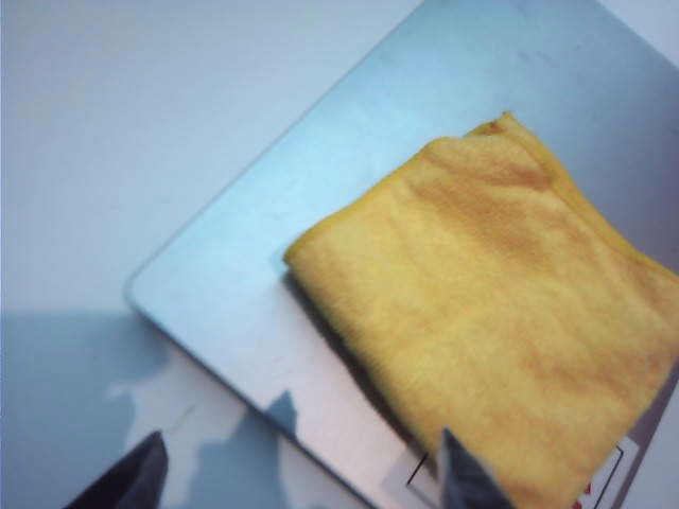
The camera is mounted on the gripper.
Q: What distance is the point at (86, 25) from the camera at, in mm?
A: around 244 millimeters
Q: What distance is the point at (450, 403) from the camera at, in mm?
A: around 180 millimeters
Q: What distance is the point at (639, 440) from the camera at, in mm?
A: around 229 millimeters
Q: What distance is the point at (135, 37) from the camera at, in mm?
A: around 249 millimeters
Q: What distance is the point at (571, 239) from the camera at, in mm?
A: around 220 millimeters
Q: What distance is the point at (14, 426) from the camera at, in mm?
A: around 190 millimeters
